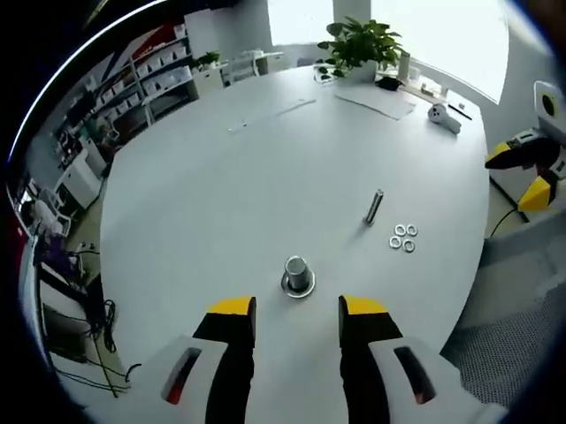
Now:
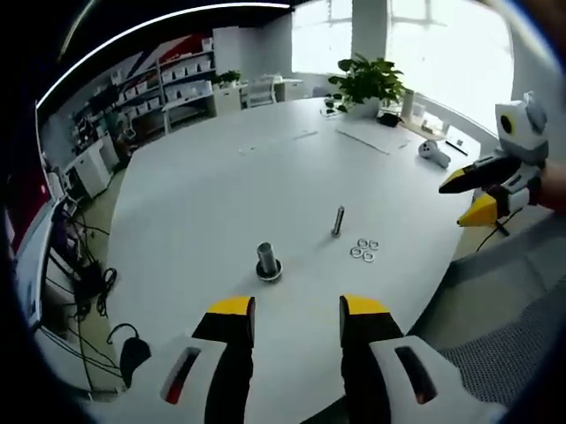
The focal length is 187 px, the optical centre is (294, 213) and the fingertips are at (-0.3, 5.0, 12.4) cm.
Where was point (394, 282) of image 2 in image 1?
[438, 272]
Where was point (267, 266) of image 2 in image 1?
[298, 283]
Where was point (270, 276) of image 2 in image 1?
[300, 293]
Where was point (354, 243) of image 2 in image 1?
[390, 231]
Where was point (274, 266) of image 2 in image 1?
[307, 281]
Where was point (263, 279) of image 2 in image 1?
[293, 296]
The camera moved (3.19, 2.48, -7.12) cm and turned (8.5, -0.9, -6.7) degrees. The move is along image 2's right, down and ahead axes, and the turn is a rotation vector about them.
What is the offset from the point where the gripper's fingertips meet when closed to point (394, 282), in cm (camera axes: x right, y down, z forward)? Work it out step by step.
Match in image 1: (438, 272)
Lens distortion: too large to triangulate
Estimated depth ≈ 24.3 cm
Right of the camera ≈ 15.4 cm
Down from the camera ≈ 10.5 cm
From the fingertips = (right, down, depth) − fingertips = (15.4, 10.5, 24.3) − (-0.3, 5.0, 12.4) = (15.7, 5.5, 11.9) cm
Would the fingertips close on that exact spot? no
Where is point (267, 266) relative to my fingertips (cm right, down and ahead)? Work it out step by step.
Match in image 1: (298, 283)
Lens distortion: small
Corrected for the turn = (298, 283) rotated by (-8.5, 0.9, 6.7) degrees = (291, 317)
Disparity in y = 317 − 266 = 51 px
Pixels from centre = 317 − 213 = 104 px
Depth = (focal length × move down − pixels from centre × move ahead) ÷ disparity = (187 × 2.48 − 104 × (-7.12)) ÷ 51 = (463.76 − (-740.48)) ÷ 51 = 1204.24 ÷ 51 = 23.6 cm
Right of the camera ≈ -3.5 cm
Down from the camera ≈ 6.8 cm
From the fingertips = (right, down, depth) − fingertips = (-3.5, 6.8, 23.6) − (-0.3, 5.0, 12.4) = (-3.2, 1.8, 11.2) cm
Would the fingertips close on that exact spot? no
